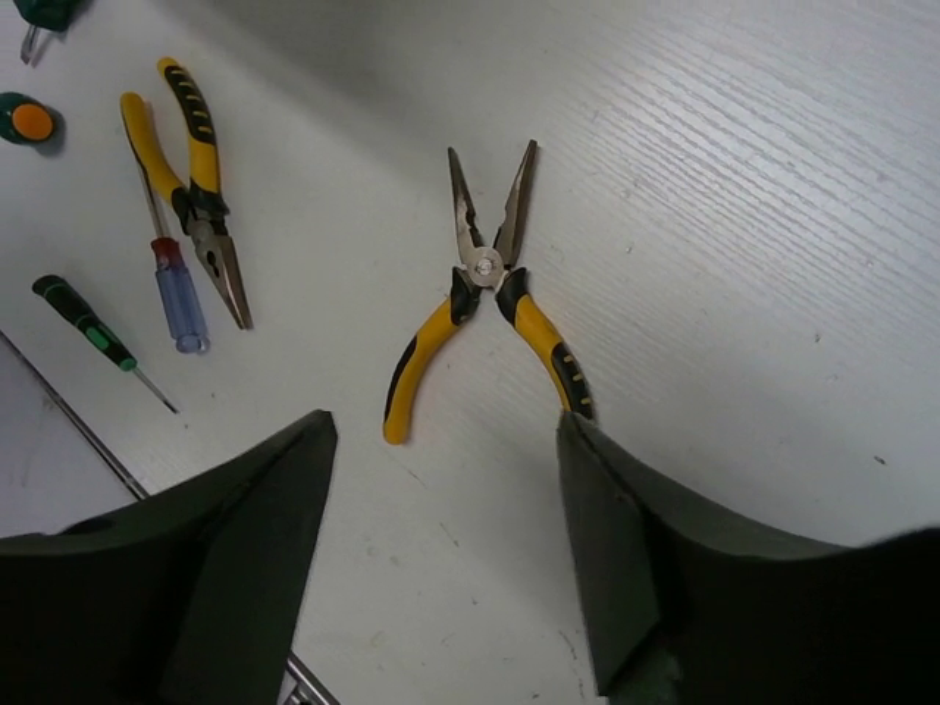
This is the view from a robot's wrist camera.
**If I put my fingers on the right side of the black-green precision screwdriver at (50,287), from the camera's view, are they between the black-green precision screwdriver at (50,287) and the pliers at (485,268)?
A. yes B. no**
A

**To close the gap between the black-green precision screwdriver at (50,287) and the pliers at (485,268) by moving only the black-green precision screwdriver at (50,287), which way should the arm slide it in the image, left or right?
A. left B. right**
B

